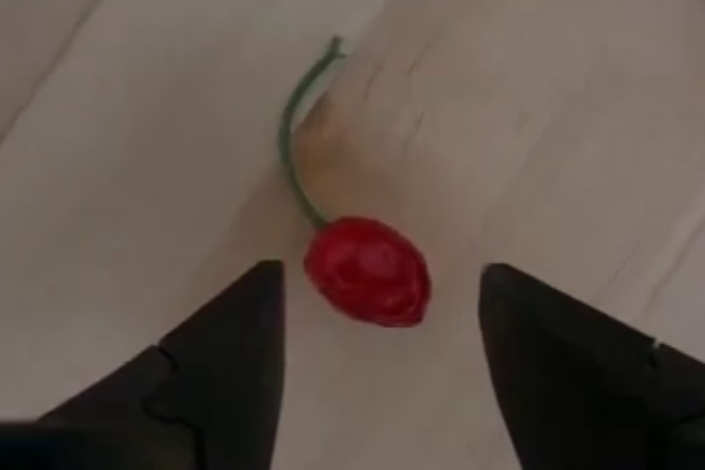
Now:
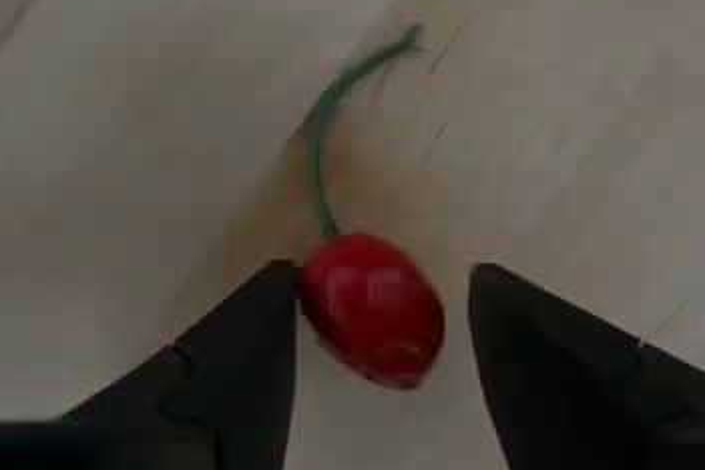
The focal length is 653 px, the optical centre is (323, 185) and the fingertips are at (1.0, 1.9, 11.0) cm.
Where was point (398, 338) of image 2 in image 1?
[390, 292]
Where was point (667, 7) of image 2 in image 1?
[602, 15]
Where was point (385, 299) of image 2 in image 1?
[376, 264]
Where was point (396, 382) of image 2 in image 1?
[391, 324]
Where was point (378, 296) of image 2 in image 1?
[369, 263]
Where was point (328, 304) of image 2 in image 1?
[326, 272]
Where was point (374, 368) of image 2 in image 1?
[370, 316]
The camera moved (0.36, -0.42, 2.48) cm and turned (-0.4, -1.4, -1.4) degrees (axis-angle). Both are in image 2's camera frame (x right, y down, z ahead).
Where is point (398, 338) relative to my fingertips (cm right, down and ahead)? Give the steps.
Same point in image 1: (390, 292)
Lens distortion: small
Without the rotation = (390, 292) rotated by (0.4, 1.4, 1.4) degrees = (403, 289)
Shift in y = 289 - 338 = -49 px
Pixels from centre = 289 - 185 = 104 px
Depth = (focal length * move down - pixels from centre * move ahead) / shift = (653 * (-0.42) - 104 * 2.48) / (-49) = (-274.26 - 257.92) / (-49) = -532.18 / (-49) = 10.9 cm
Right of the camera = (x - centre x) * depth / focal length = (398 - 323) * 10.9 / 653 = 1.3 cm
Down from the camera = (y - centre y) * depth / focal length = (338 - 185) * 10.9 / 653 = 2.6 cm
Offset = (right, down, depth) - fingertips = (1.3, 2.6, 10.9) - (1.0, 1.9, 11.0) = (0.3, 0.7, -0.1) cm
Would closing now pinch that exact spot? yes
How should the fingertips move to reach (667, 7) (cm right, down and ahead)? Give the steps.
Same point in image 1: (602, 15)
Lens distortion: small
Without the rotation = (602, 15) rotated by (0.4, 1.4, 1.4) degrees = (626, 15)
Shift in x = 626 - 667 = -41 px
Pixels from centre = 626 - 323 = 303 px
Depth = (focal length * move right - pixels from centre * move ahead) / shift = (653 * 0.36 - 303 * 2.48) / (-41) = (235.08 - 751.44) / (-41) = -516.36 / (-41) = 12.6 cm
Right of the camera = (x - centre x) * depth / focal length = (667 - 323) * 12.6 / 653 = 6.6 cm
Down from the camera = (y - centre y) * depth / focal length = (7 - 185) * 12.6 / 653 = -3.4 cm
Offset = (right, down, depth) - fingertips = (6.6, -3.4, 12.6) - (1.0, 1.9, 11.0) = (5.6, -5.3, 1.6) cm
Would closing now pinch that exact spot? no
